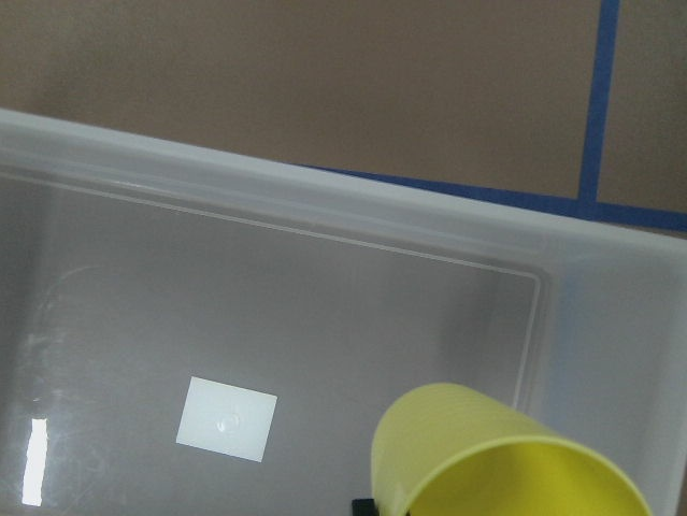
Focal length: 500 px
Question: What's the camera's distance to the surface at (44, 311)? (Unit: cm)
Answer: 25.1

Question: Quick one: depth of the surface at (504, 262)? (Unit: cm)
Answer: 25.5

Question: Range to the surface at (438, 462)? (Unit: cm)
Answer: 16.3

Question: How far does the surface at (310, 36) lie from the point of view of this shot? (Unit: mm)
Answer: 254

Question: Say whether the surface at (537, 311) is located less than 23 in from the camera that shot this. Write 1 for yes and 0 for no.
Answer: 1

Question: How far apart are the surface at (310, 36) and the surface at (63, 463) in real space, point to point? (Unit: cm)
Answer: 25.0

